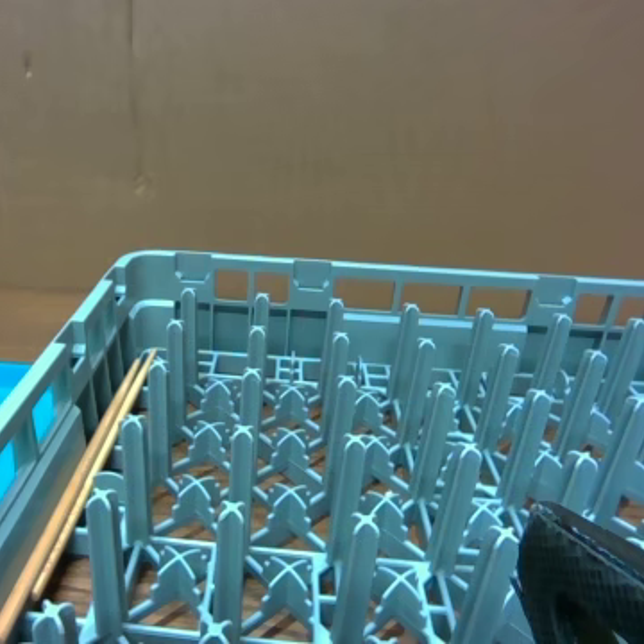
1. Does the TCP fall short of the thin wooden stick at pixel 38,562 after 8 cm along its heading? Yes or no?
yes
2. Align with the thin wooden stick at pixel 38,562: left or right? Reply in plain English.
Relative to the end effector, the thin wooden stick at pixel 38,562 falls on the left.
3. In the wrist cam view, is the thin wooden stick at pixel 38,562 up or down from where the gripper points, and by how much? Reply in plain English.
For the arm to point straight at the thin wooden stick at pixel 38,562, its up/down shift in the gripper's own frame is 14.8 cm down.
